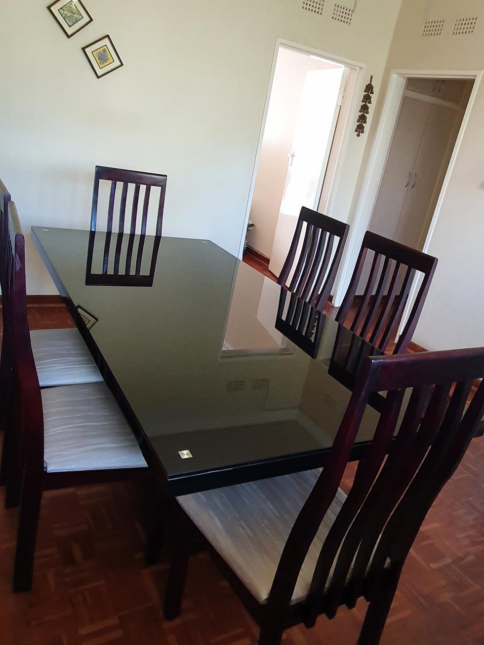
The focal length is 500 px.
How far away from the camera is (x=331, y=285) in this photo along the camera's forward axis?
2.21 m

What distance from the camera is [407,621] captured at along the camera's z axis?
1.61 metres

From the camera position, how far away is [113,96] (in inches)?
125

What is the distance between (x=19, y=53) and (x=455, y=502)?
10.8ft

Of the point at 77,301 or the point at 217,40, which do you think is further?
the point at 217,40

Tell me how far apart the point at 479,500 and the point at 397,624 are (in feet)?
2.93

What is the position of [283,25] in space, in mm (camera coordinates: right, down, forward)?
(293, -2089, 3499)

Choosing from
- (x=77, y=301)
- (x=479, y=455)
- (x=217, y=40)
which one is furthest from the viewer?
(x=217, y=40)

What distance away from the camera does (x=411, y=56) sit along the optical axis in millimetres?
3822

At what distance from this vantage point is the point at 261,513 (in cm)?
128

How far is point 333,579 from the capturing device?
3.63ft

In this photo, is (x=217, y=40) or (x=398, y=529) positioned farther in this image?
(x=217, y=40)

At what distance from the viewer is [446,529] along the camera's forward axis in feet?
6.71

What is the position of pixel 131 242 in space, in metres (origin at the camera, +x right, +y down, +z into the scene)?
(-0.55, -0.40, 2.49)

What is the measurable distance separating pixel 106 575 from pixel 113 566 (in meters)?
0.04

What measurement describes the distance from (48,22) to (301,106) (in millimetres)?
2377

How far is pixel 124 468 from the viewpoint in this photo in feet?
4.56

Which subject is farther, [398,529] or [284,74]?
[284,74]

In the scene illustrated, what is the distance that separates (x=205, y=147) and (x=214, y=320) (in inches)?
87.1

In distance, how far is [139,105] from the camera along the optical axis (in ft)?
10.7

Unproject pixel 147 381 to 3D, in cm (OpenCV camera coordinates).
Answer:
(-24, 15, 127)

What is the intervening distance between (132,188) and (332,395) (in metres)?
2.31

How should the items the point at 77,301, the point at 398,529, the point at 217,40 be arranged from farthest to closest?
the point at 217,40
the point at 77,301
the point at 398,529
